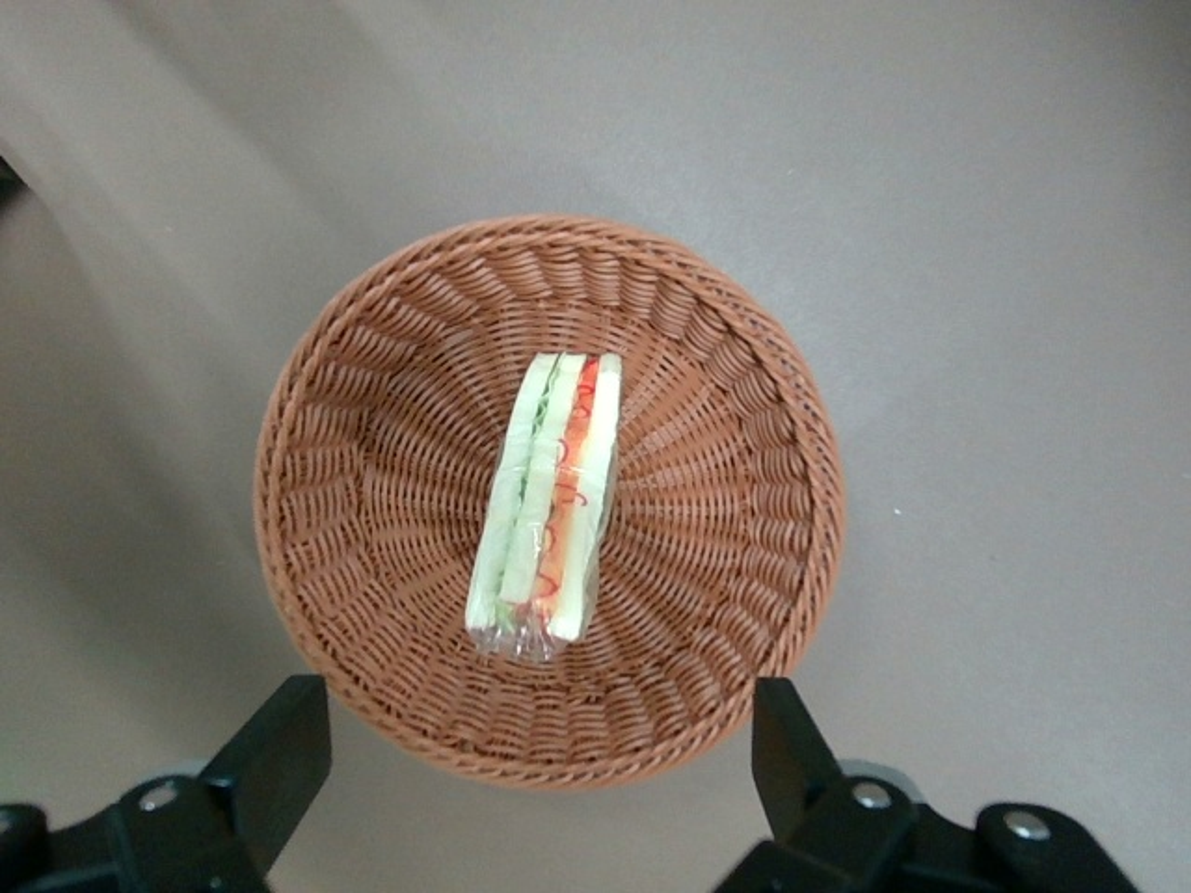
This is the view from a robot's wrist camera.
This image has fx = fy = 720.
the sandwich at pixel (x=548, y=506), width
52 millimetres
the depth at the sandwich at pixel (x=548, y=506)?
311 millimetres
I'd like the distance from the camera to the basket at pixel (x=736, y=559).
399 millimetres
